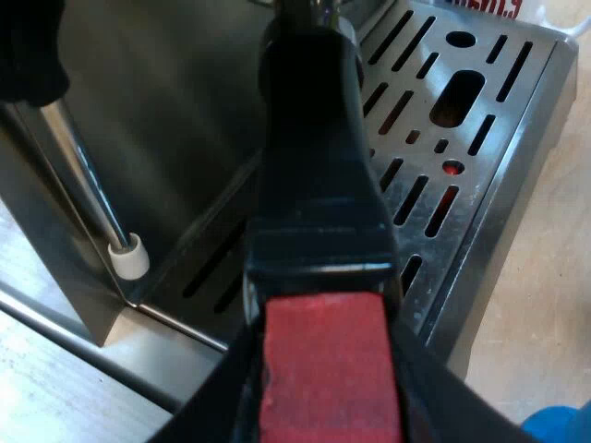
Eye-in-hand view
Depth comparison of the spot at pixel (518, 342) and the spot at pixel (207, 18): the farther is the spot at pixel (518, 342).
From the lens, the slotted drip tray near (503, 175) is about 27.8 cm away.
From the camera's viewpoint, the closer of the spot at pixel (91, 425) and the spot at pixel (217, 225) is the spot at pixel (91, 425).
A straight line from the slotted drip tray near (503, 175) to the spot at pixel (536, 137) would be 3.8 cm long.
